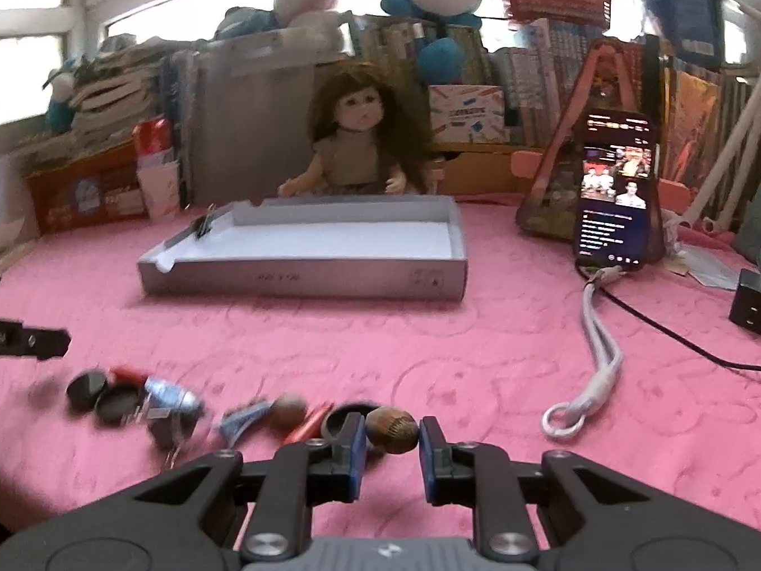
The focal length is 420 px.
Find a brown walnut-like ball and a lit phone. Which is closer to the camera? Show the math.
Brown walnut-like ball: at (391, 430), depth: about 13.2 cm
Lit phone: at (615, 191), depth: about 36.9 cm
Comparison: 13.2 < 36.9
Answer: brown walnut-like ball
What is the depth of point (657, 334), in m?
0.281
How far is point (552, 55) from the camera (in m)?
0.542
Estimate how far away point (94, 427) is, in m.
0.202
